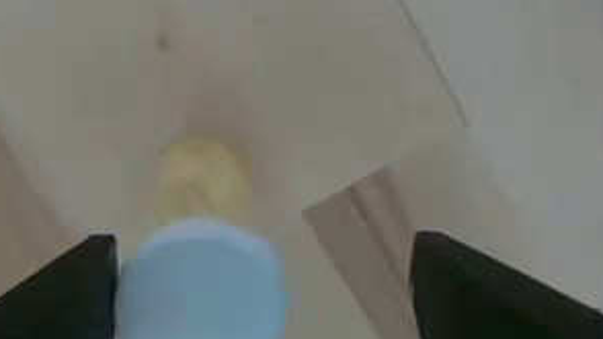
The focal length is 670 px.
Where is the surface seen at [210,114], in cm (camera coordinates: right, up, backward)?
(-2.2, 1.3, -15.4)

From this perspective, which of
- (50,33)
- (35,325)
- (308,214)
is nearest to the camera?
(35,325)

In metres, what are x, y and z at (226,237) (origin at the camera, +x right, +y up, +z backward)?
(-0.011, -0.010, -0.096)

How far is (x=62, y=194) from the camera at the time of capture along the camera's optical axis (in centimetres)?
15.5

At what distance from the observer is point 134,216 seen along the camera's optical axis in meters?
0.16

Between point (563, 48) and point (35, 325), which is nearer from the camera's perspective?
point (35, 325)

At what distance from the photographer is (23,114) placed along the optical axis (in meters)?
0.15

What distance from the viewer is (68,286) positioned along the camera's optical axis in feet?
0.27

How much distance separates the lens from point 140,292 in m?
0.10

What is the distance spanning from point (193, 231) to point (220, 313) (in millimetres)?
13

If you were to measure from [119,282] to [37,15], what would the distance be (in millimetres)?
76

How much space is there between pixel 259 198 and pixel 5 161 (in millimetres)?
62

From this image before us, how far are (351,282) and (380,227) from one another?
16mm

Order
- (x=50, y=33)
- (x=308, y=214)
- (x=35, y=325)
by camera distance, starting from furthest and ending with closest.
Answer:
(x=308, y=214) → (x=50, y=33) → (x=35, y=325)

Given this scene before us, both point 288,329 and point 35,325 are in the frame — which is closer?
point 35,325

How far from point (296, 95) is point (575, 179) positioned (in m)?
0.07

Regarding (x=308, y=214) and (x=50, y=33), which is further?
(x=308, y=214)

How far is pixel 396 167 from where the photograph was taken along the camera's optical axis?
0.535ft

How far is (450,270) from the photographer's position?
9.1 centimetres

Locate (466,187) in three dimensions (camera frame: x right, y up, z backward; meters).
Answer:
(0.038, -0.004, -0.167)

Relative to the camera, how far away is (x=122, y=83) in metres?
0.15

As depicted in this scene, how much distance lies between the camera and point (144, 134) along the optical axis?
15.3cm

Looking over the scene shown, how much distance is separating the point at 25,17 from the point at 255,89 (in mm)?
55
